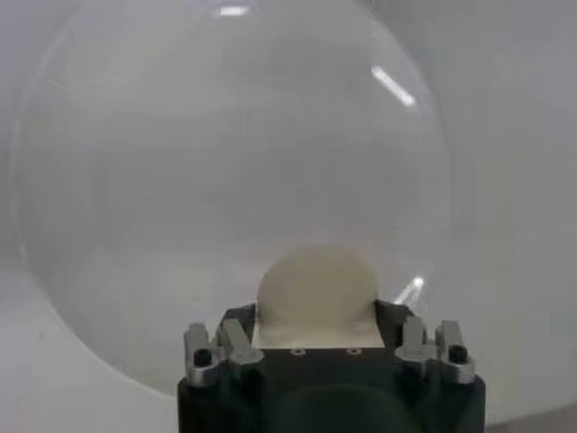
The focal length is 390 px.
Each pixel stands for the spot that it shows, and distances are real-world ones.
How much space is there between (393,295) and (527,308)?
6.36 inches

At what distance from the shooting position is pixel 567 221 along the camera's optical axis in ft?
1.288

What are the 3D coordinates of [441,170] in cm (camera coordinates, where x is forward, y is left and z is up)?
(33.8, -13.4, 4.1)

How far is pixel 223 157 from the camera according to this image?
29.5 cm

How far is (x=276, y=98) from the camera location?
0.302 m

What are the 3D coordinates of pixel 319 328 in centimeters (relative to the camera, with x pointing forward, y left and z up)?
(22.3, -1.8, -6.4)

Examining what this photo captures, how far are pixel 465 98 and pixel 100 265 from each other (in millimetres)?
336

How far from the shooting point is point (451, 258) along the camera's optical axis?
0.357 m

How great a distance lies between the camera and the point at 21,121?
247 mm

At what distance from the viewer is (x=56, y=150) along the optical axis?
25.9 centimetres

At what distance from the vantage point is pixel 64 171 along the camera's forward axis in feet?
0.860

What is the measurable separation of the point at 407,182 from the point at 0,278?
1.021 feet

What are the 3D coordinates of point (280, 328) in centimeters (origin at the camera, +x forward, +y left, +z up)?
(22.2, 0.5, -6.4)

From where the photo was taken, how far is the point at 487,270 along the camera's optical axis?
371 mm

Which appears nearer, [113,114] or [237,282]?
[113,114]

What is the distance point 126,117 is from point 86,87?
2.9 cm

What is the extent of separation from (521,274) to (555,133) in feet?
0.479

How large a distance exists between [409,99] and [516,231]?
0.178 m

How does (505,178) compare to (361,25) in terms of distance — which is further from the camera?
(505,178)

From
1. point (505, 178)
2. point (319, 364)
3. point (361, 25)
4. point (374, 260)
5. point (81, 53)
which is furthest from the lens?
point (505, 178)

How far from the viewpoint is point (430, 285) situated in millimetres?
351

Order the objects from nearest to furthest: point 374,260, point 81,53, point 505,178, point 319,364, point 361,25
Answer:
point 319,364
point 81,53
point 361,25
point 374,260
point 505,178
